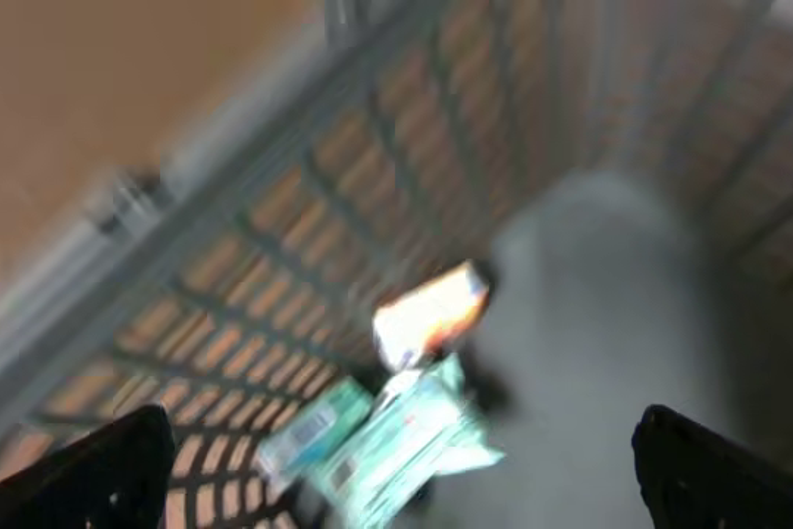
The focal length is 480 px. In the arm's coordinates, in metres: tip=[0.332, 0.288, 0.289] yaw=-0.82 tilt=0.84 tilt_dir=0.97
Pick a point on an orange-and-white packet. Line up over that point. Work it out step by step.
Orange-and-white packet: pixel (432, 315)
Where the gripper would land: (476, 440)
Gap right in the picture ≈ -0.024 m
Gap up in the picture ≈ 0.078 m
Picture right, in the arm's axes = (cos(yaw), sin(yaw)) = (cos(-0.82), sin(-0.82)) = (0.682, -0.731)
Picture up, in the arm's axes = (-sin(yaw), cos(yaw)) = (0.731, 0.682)
Move = gap right * picture right + gap up * picture up = -0.024 * (0.682, -0.731) + 0.078 * (0.731, 0.682) = (0.041, 0.071) m
Goal = tip + move = (0.332, 0.288) + (0.041, 0.071) = (0.373, 0.359) m
Length of the move = sqrt(0.041^2 + 0.071^2) = 0.082 m
Lined up to begin with (within 0.02 m)? 0.082 >= 0.02, so no
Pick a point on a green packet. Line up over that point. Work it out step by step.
Green packet: pixel (395, 432)
Where the gripper would land: (476, 440)
Gap right in the picture ≈ -0.050 m
Gap up in the picture ≈ 0.004 m
Picture right, in the arm's axes = (cos(yaw), sin(yaw)) = (cos(-0.82), sin(-0.82)) = (0.682, -0.731)
Picture up, in the arm's axes = (-sin(yaw), cos(yaw)) = (0.731, 0.682)
Move = gap right * picture right + gap up * picture up = -0.050 * (0.682, -0.731) + 0.004 * (0.731, 0.682) = (-0.031, 0.039) m
Goal = tip + move = (0.332, 0.288) + (-0.031, 0.039) = (0.301, 0.327) m
Length of the move = sqrt((-0.031)^2 + 0.039^2) = 0.050 m
Lined up to begin with (within 0.02 m)? 0.050 >= 0.02, so no
